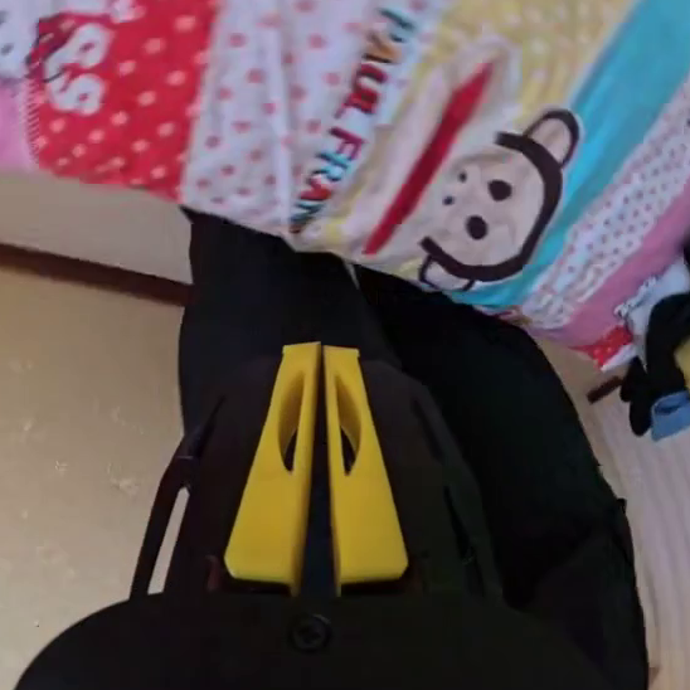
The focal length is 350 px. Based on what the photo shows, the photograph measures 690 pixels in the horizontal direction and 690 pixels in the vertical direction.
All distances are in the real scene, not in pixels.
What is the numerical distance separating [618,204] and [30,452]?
1223mm

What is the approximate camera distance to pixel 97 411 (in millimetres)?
801

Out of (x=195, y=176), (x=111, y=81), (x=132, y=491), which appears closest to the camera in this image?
(x=111, y=81)

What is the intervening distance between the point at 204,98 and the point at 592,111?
307mm

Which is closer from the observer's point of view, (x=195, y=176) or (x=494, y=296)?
(x=195, y=176)

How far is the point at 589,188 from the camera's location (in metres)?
0.288

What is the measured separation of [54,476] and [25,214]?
0.795 meters

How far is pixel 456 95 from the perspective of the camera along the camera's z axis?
0.211 metres

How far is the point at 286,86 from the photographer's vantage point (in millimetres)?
188

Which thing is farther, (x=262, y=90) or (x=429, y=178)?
(x=429, y=178)

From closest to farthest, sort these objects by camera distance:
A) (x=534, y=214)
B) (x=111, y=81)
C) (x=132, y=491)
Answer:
(x=111, y=81) < (x=534, y=214) < (x=132, y=491)

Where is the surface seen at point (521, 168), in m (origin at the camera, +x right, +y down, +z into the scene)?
(0.153, -0.151, 0.263)

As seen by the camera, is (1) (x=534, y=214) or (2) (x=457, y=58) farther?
(1) (x=534, y=214)

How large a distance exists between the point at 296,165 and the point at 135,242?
974 mm

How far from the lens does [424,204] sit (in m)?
0.281

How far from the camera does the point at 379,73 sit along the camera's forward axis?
0.630 feet

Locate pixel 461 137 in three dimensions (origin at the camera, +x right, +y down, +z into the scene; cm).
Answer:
(9.0, -15.7, 23.7)

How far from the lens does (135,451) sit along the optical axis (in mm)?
805

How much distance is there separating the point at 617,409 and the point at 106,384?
10.616 feet

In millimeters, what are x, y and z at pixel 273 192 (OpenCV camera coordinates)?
(-52, -115, 250)

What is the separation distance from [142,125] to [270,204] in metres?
0.112

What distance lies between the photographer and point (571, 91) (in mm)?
209

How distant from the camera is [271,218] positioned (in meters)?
0.276
